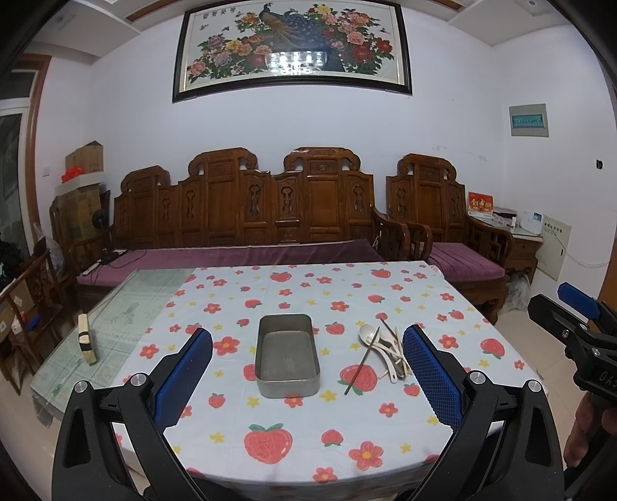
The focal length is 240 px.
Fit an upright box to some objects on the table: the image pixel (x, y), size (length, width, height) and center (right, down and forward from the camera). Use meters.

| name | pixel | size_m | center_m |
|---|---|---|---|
| gray metal tray | [287, 365] | [0.214, 0.135, 0.055] | [-0.048, 0.218, 0.470] |

